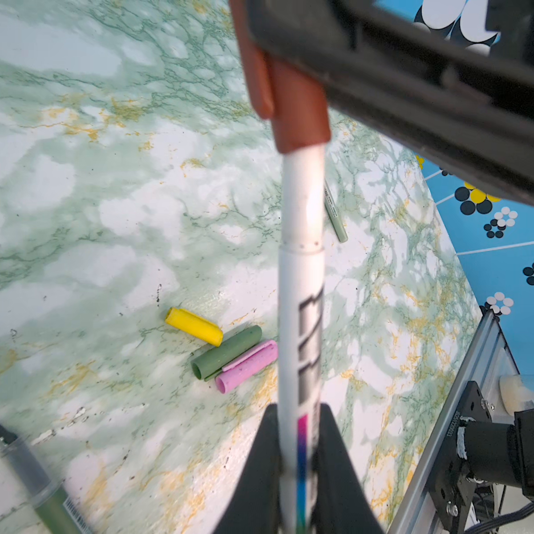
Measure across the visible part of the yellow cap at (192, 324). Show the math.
Physical size: about 4.2 cm
Edge pixels: (167, 312), (223, 339)
Size in pixels = sqrt((223 - 167)^2 + (339 - 312)^2) = 62 px
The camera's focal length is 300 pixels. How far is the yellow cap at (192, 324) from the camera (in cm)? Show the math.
Depth = focal length * physical size / size in pixels = 300 * 4.2 / 62 = 20.3 cm
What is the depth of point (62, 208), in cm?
18.6
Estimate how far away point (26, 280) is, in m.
0.165
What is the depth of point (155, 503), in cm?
17.5
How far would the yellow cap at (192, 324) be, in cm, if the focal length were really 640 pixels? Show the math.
Depth = focal length * physical size / size in pixels = 640 * 4.2 / 62 = 43.4 cm
